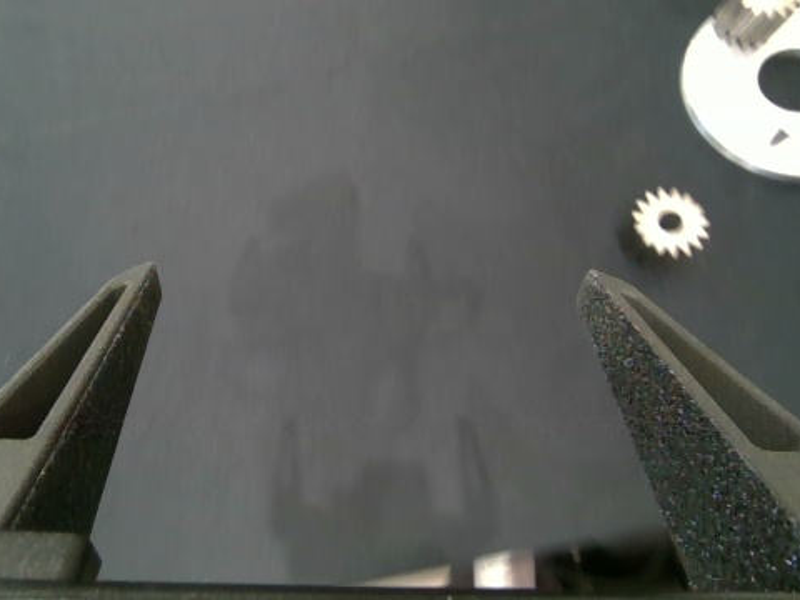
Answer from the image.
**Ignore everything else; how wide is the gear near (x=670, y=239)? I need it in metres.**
0.041

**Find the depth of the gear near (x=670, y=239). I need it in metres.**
0.324

